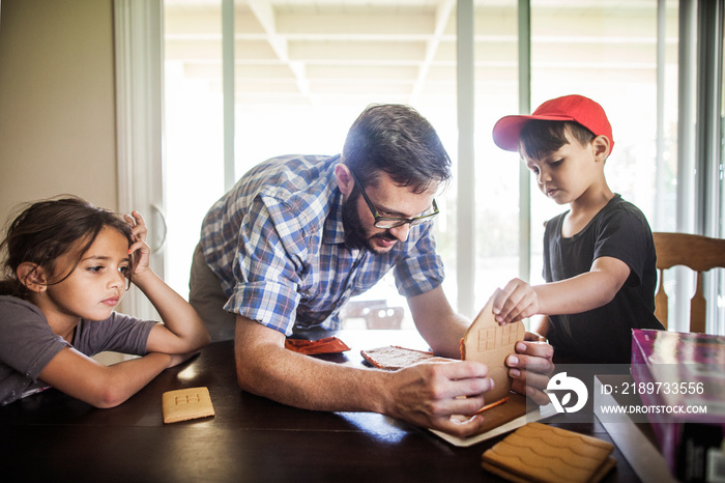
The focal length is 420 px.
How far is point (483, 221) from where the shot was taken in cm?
250

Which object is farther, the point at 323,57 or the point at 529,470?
the point at 323,57

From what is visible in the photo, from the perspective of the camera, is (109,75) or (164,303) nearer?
(164,303)

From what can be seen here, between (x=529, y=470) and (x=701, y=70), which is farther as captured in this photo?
(x=701, y=70)

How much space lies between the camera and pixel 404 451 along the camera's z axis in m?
0.71

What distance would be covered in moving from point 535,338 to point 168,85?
252cm

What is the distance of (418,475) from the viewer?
25.2 inches

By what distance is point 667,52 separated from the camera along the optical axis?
7.34 ft

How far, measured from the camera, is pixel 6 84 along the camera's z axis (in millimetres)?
2363

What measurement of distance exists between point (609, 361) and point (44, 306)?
147 centimetres

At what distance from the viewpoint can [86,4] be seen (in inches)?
91.9

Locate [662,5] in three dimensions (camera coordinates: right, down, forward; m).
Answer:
(1.59, -1.25, 2.25)

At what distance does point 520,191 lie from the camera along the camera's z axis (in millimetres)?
2389

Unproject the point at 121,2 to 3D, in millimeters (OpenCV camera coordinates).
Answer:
(-1315, -1304, 2311)

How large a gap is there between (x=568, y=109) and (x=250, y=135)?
6.28ft

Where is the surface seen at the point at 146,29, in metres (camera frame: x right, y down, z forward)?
(-1.21, -1.19, 2.37)

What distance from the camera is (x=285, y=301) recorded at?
1.07 m

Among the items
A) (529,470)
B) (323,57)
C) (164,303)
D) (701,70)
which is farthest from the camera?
(323,57)

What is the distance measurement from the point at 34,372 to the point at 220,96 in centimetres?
209

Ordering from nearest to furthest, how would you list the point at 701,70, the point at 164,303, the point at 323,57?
the point at 164,303 < the point at 701,70 < the point at 323,57

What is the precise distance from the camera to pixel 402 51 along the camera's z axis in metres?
2.67

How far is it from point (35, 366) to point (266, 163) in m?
0.95

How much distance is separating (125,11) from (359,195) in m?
2.02
